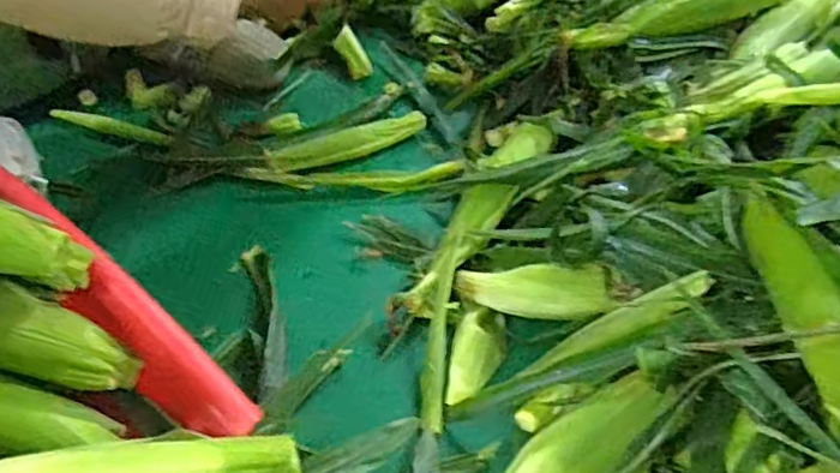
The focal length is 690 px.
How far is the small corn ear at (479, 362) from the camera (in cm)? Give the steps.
Opposite edges: (474, 306), (458, 403)
Physical span ≈ 9.1 cm
Span in the image = √((474 − 458)² + (403 − 306)²) = 98 px
Depth = focal length × physical span ÷ span in the image = 690 × 9.1 ÷ 98 = 64.1 cm
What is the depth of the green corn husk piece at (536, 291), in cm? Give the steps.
Opposite edges: (456, 290), (609, 290)
Physical span ≈ 14.1 cm
Span in the image = 609 − 456 = 153 px
Depth = focal length × physical span ÷ span in the image = 690 × 14.1 ÷ 153 = 63.6 cm
